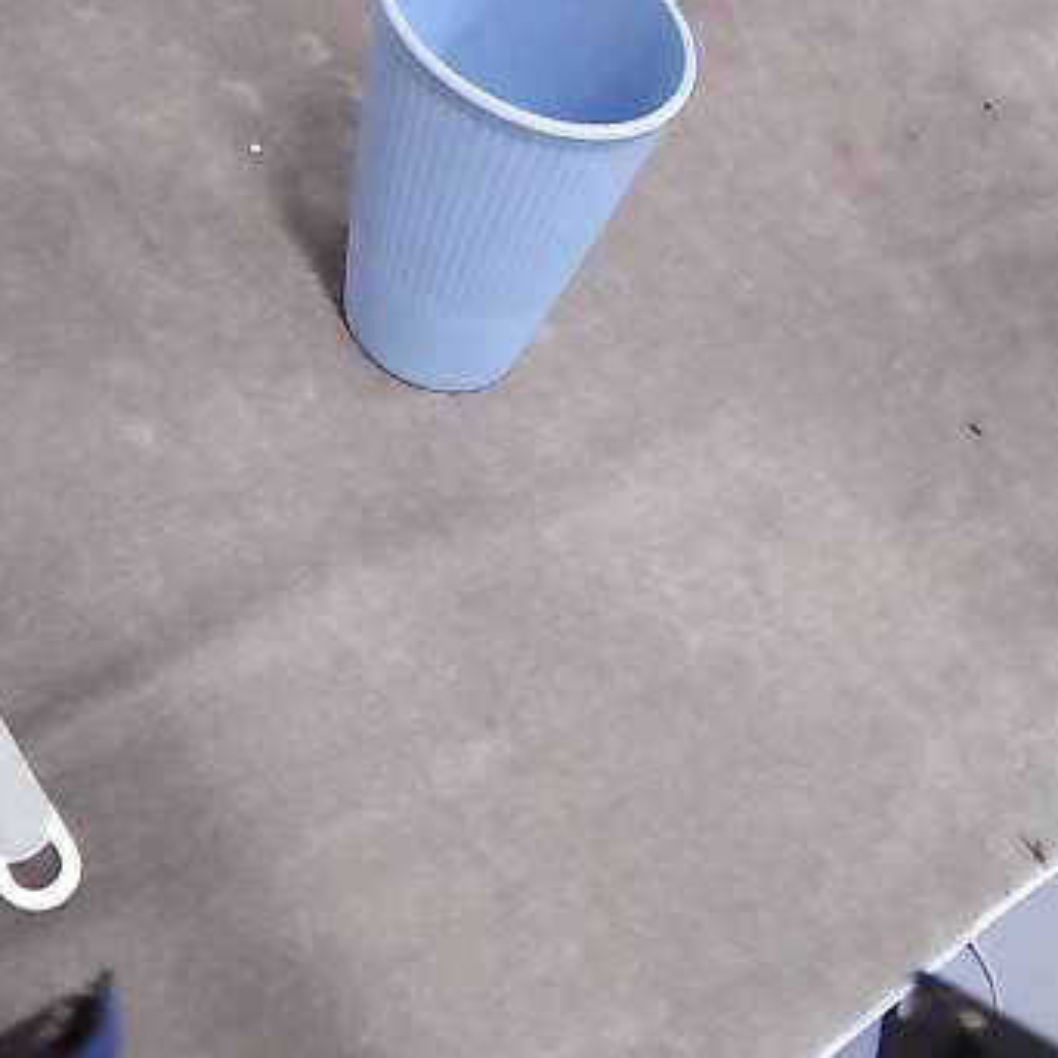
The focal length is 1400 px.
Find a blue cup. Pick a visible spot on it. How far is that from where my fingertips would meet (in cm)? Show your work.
Where the fingertips would meet: at (508, 1024), depth ~ 13.3 cm
Blue cup: at (447, 252), depth ~ 35.9 cm
Forward = object depth - fingertip depth = 35.9 - 13.3 = 22.6 cm
Right of the fingertips ~ -1.6 cm
Down from the fingertips ~ -15.2 cm
Straight-line distance = sqrt(forward**2 + right**2 + down**2) = sqrt(22.6**2 + (-1.6)**2 + (-15.2)**2) = 27.3 cm
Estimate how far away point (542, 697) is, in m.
0.383
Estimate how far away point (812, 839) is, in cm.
38.7
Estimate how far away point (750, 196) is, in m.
0.510
